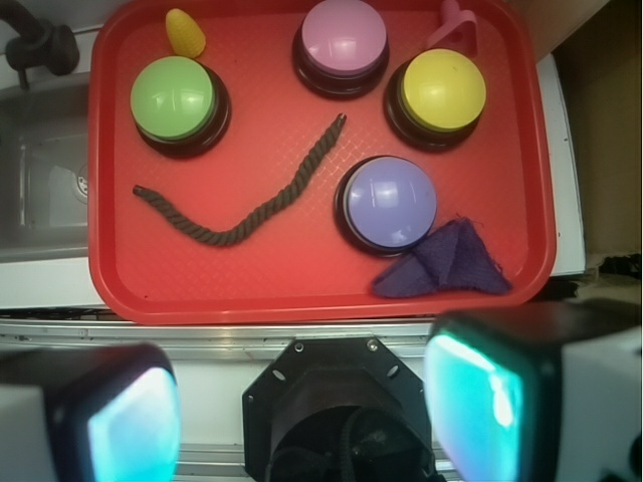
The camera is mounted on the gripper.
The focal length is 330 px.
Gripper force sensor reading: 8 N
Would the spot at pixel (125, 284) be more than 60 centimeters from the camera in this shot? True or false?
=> False.
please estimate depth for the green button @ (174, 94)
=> The green button @ (174, 94) sits about 26.5 centimeters away.
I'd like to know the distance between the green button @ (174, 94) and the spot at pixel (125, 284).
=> It's about 16.9 centimeters.
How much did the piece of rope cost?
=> Can't tell from the photo.
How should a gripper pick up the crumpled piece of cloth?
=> Pinch a raised fold of the fabric gently and lift it straight up.
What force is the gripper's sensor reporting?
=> 8 N
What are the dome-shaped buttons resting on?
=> They are resting on a red tray with raised edges.
